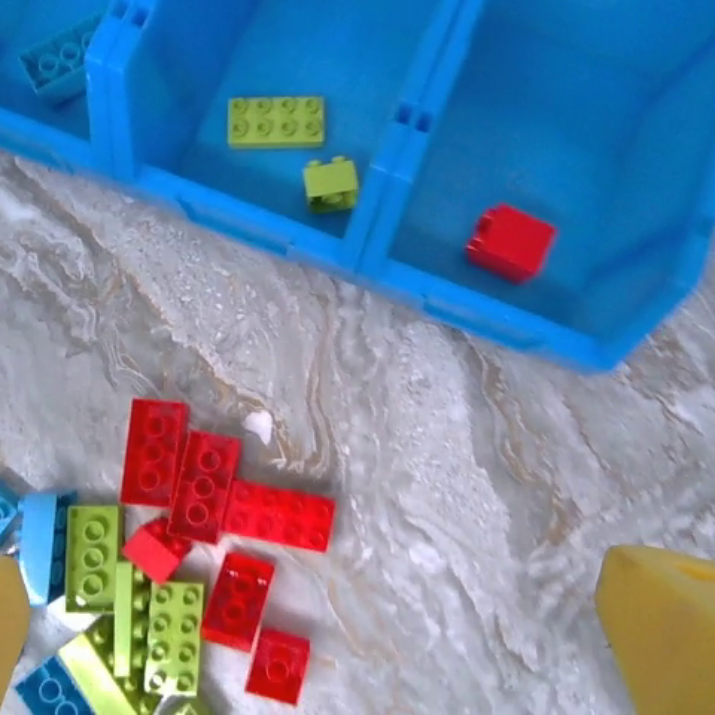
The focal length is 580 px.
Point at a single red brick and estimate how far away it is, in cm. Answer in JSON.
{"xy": [511, 242], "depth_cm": 35.2}
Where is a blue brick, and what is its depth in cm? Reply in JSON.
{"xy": [58, 60], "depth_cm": 38.9}
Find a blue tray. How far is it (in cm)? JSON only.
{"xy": [230, 212], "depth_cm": 33.5}
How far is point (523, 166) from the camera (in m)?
0.390
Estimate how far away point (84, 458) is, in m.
0.373
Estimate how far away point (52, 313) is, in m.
0.386
